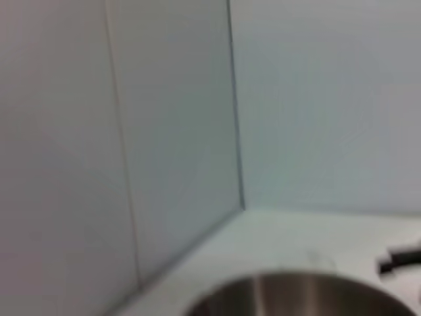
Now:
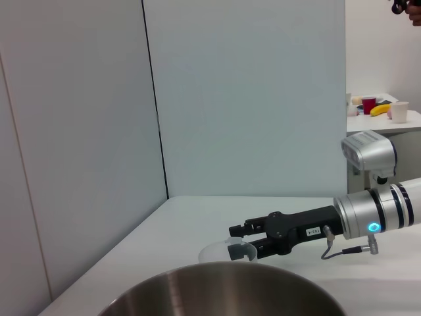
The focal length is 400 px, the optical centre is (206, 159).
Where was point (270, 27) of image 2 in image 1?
[353, 51]
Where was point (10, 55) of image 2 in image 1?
[122, 84]
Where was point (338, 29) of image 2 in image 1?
out of view
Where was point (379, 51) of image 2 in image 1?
out of view
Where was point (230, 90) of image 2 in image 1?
[310, 112]
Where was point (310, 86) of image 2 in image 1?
[394, 109]
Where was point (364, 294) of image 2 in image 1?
out of view
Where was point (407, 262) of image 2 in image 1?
out of view
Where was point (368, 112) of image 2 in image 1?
out of view
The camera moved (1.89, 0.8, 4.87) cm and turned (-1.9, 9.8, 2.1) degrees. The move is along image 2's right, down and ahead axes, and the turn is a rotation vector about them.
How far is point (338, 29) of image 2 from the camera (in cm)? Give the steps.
Match in image 1: out of view, so can't triangulate
Estimated depth ≈ 74.8 cm
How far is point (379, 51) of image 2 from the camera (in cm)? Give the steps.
Match in image 1: out of view, so can't triangulate
Estimated depth ≈ 229.5 cm
